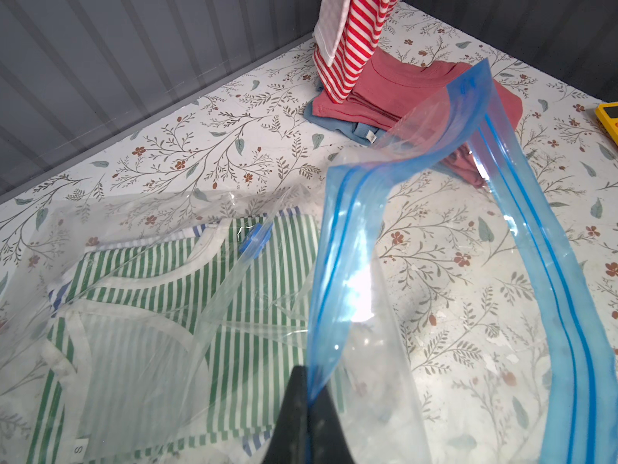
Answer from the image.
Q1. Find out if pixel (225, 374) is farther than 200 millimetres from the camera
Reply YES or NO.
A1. YES

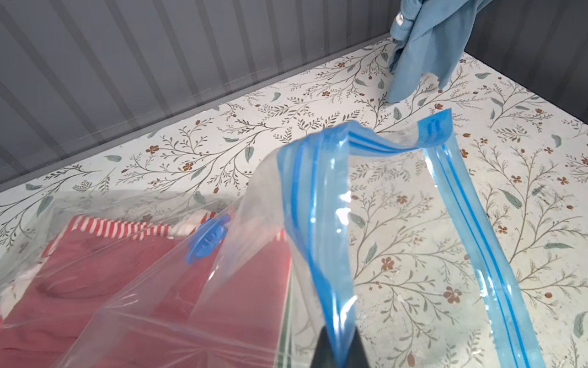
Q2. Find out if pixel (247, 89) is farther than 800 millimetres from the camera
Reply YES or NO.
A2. NO

